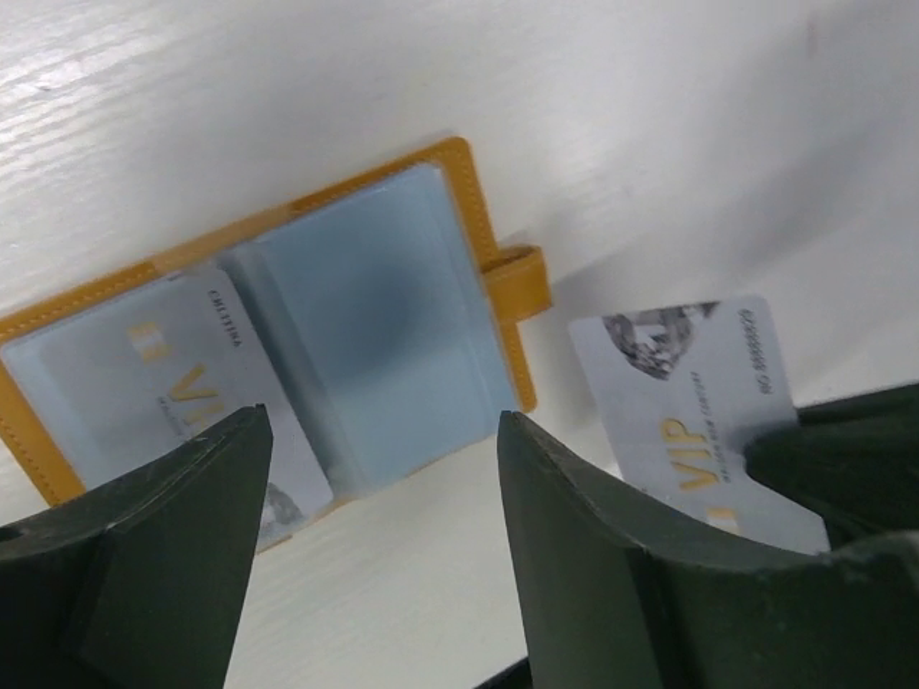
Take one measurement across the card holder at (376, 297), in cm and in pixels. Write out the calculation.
Actual size ≈ 17.0 cm
Opposite edges: (25, 470), (542, 259)
Size in the image = sqrt((542 - 25)^2 + (470 - 259)^2) = 558 px
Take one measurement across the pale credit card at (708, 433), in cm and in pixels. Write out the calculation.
Actual size ≈ 5.3 cm
Opposite edges: (616, 456), (794, 412)
Size in the image = sqrt((794 - 616)^2 + (456 - 412)^2) = 183 px
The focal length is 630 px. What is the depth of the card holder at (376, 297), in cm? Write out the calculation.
Depth = focal length * actual size / size in the image = 630 * 17.0 / 558 = 19.2 cm
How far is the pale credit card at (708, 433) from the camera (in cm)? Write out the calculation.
Depth = focal length * actual size / size in the image = 630 * 5.3 / 183 = 18.2 cm
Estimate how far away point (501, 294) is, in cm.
20.5
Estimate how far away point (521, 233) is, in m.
0.21
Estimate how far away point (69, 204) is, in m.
0.17
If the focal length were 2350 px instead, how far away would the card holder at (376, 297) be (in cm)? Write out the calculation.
Depth = focal length * actual size / size in the image = 2350 * 17.0 / 558 = 71.6 cm
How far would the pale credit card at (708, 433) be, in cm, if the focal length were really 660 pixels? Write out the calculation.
Depth = focal length * actual size / size in the image = 660 * 5.3 / 183 = 19.1 cm
